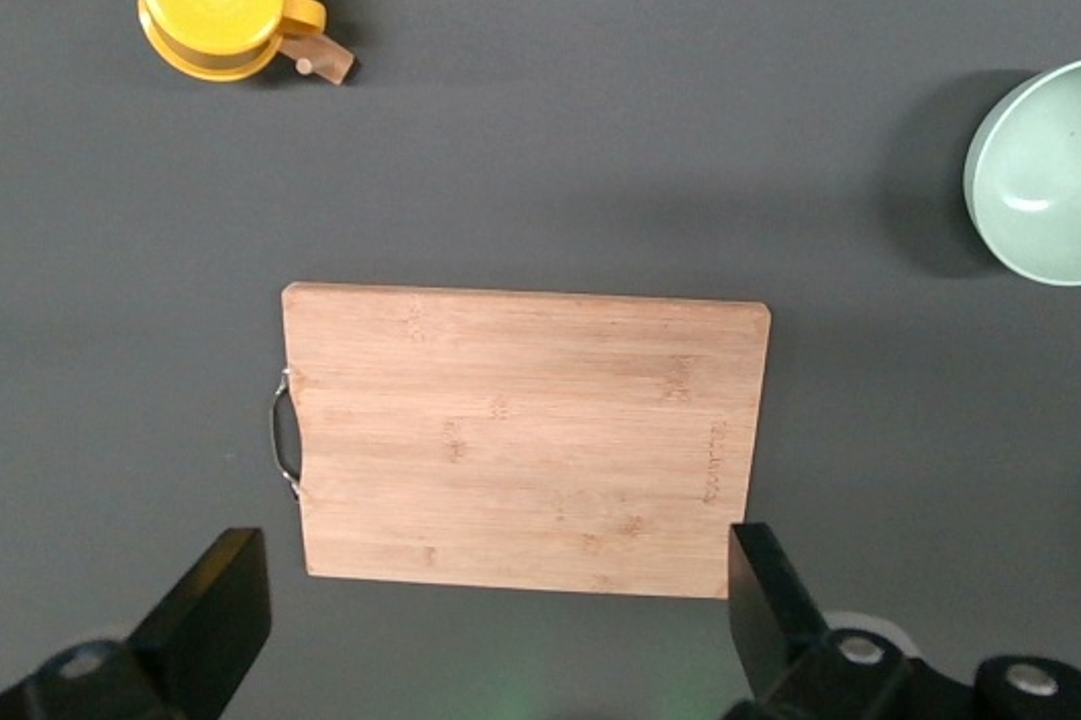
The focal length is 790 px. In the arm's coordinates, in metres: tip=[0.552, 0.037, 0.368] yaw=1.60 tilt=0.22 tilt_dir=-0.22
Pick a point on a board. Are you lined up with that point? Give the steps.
Board: pixel (523, 433)
Where the gripper would land: (564, 203)
Gap right in the image ≈ -0.032 m
Gap up in the image ≈ -0.163 m
Image right, in the arm's axes = (cos(yaw), sin(yaw)) = (cos(1.60), sin(1.60)) = (-0.029, 1.000)
Image up, in the arm's axes = (-sin(yaw), cos(yaw)) = (-1.000, -0.029)
Move = gap right * image right + gap up * image up = -0.032 * (-0.029, 1.000) + (-0.163) * (-1.000, -0.029) = (0.164, -0.027) m
Goal = tip + move = (0.552, 0.037) + (0.164, -0.027) = (0.716, 0.010) m
Length of the move = sqrt(0.164^2 + (-0.027)^2) = 0.166 m
Lined up (within 0.02 m)? 0.166 >= 0.02, so no
